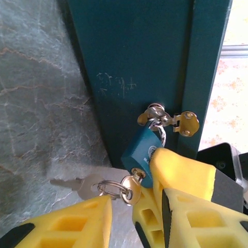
| side shift to align with the brass hasp at (170,120) | 2.1 centimeters to the right |
| range to the padlock at (141,151) from gripper tips | 2.5 centimeters |
| fingertips to the box at (141,62) | 7.0 centimeters |
| fingertips → the key at (136,178) | 1.6 centimeters |
| approach-axis distance from fingertips to the brass hasp at (170,120) | 4.6 centimeters |
